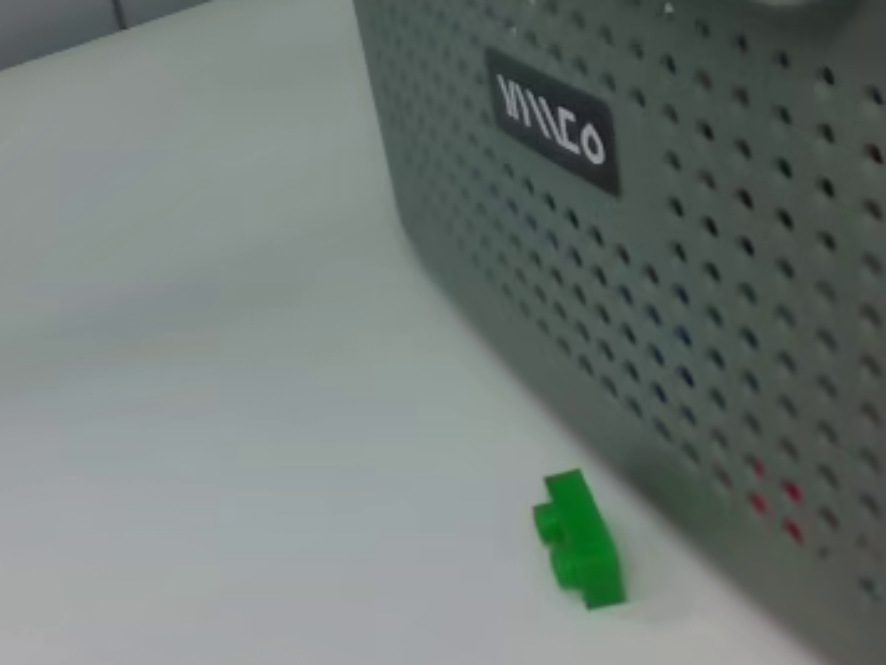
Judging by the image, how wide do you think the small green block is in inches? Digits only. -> 0.6
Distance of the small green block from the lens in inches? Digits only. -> 13.4
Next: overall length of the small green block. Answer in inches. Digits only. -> 1.3
